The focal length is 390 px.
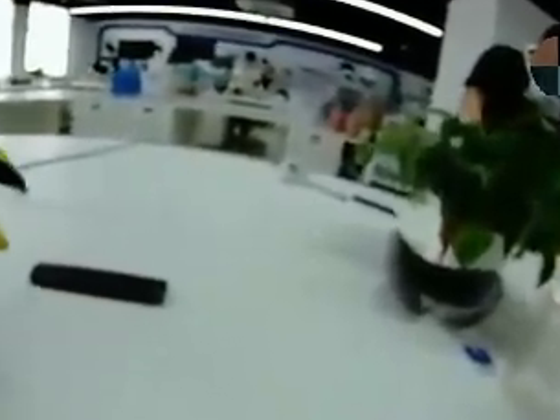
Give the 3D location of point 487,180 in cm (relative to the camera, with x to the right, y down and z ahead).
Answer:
(26.9, -5.5, 45.6)

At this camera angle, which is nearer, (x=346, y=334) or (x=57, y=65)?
(x=346, y=334)

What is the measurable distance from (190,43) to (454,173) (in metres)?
5.254

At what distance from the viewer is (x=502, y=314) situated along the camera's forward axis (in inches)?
22.80

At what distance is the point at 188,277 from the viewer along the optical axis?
1.404 feet

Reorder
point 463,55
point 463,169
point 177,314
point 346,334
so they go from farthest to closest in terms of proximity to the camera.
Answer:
1. point 463,55
2. point 463,169
3. point 346,334
4. point 177,314

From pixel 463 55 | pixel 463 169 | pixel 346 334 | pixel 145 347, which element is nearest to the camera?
pixel 145 347

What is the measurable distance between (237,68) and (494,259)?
5.053m

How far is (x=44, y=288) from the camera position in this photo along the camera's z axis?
0.343m

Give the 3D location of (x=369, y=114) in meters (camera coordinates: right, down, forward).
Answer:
(0.696, -0.747, 2.867)

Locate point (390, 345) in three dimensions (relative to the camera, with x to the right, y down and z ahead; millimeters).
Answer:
(127, 141, 402)

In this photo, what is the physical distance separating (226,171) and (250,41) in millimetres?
4695

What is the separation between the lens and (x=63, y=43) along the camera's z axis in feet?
15.402

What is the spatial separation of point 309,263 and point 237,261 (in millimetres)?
106

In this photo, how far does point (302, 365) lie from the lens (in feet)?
1.090

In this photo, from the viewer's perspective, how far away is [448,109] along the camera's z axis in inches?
123.11

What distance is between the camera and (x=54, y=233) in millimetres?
461

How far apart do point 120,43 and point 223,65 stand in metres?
1.512

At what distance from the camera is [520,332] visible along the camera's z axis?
0.538m

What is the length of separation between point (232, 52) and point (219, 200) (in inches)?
192.64

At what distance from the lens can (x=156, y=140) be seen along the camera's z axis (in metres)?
2.707

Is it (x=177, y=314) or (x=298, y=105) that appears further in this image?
(x=298, y=105)

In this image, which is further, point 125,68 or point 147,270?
point 125,68
